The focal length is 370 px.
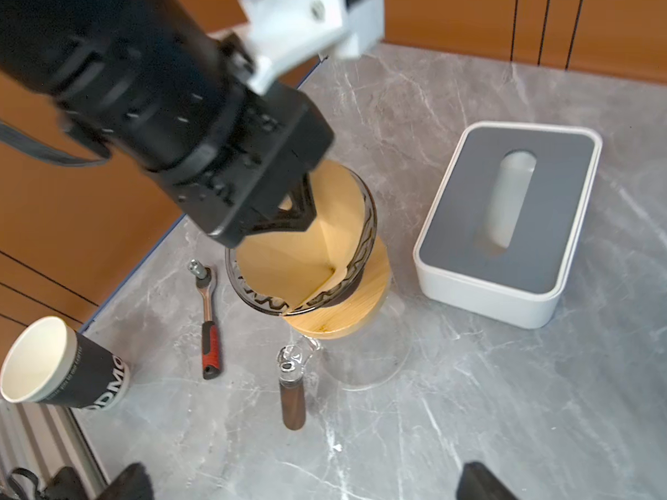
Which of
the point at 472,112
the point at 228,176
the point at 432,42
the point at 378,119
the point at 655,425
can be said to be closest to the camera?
the point at 228,176

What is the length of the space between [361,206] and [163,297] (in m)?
0.383

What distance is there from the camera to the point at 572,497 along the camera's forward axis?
11.22 inches

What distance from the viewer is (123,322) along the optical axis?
514 millimetres

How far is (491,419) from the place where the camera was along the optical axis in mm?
325

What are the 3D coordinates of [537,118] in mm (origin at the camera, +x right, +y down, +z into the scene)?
(245, -148, 477)

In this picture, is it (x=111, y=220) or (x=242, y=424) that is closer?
(x=242, y=424)

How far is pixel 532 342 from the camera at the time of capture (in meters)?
0.349

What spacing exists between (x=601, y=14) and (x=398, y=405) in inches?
18.68

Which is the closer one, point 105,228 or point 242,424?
point 242,424

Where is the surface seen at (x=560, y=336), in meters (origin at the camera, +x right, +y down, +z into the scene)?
(0.202, 0.074, 0.345)

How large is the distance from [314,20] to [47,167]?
0.477 m

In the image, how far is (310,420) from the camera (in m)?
0.369

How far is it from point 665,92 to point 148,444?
0.688 m

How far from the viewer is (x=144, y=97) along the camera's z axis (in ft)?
0.406

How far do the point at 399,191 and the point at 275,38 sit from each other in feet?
1.087

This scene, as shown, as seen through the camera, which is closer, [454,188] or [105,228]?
[454,188]

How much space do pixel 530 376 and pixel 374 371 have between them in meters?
0.138

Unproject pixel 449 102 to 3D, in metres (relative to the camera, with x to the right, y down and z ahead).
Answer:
(0.157, -0.190, 0.537)

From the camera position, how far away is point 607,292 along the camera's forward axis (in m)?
0.353

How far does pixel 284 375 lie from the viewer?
0.968ft

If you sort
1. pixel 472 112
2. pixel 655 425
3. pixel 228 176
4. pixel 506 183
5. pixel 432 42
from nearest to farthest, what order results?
pixel 228 176 < pixel 655 425 < pixel 506 183 < pixel 472 112 < pixel 432 42

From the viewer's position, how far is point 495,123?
0.411 m
